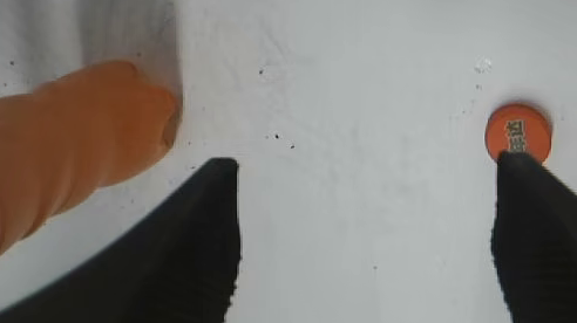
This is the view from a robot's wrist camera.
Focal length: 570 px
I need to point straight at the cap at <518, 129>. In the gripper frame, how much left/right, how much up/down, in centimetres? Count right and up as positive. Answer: [6.9, -5.2]
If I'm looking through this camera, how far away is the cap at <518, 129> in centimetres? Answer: 25.5
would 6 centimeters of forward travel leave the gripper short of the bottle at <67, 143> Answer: yes
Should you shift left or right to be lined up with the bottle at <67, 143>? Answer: left
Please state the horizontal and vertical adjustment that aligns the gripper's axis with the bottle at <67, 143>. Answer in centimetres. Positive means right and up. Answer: [-12.3, -5.1]
